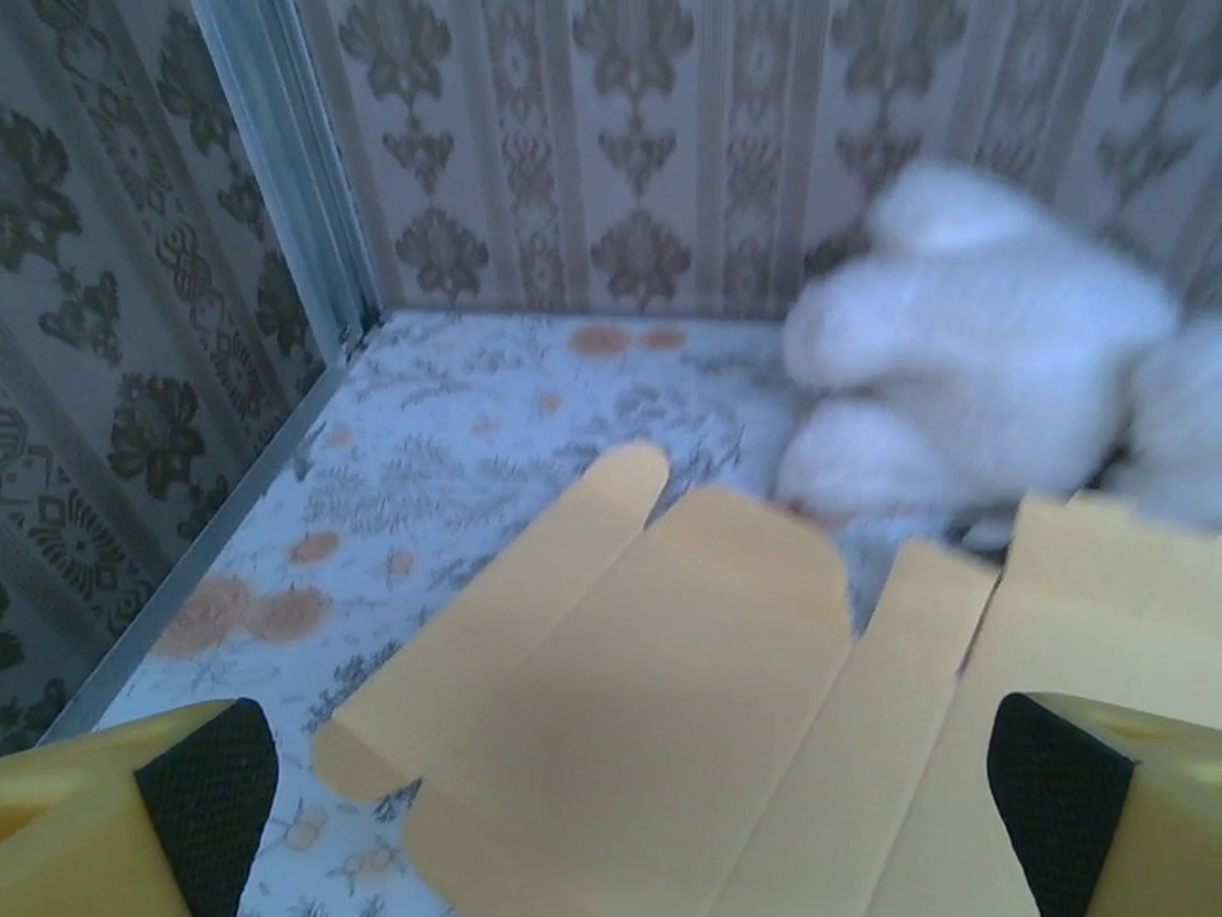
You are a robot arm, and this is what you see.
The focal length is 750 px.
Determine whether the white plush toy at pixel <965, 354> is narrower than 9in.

yes

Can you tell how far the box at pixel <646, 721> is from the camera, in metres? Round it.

The camera is 0.27m from the box at pixel <646, 721>.

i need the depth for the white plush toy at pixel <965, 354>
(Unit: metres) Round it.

0.28m or so.

